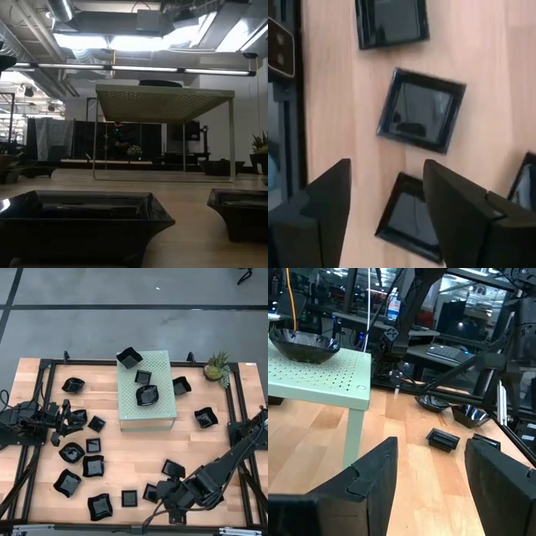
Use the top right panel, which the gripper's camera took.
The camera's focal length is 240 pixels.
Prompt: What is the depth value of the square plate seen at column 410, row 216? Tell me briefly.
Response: It's roughly 0.213 m from the lens.

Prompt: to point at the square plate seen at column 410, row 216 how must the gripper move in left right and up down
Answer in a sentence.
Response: Move 0.027 m to the right and 0.087 m down to align with the square plate seen at column 410, row 216.

